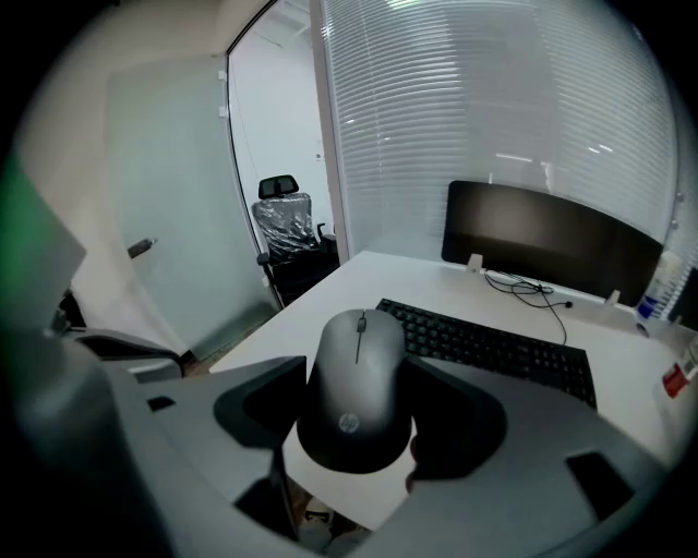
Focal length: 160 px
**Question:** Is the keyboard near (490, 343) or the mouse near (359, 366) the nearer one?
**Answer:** The mouse.

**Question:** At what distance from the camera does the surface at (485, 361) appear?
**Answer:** Approx. 19.5 centimetres.

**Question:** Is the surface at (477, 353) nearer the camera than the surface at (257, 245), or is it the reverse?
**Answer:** The surface at (477, 353).

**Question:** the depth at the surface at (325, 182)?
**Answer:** Approx. 206.3 centimetres.

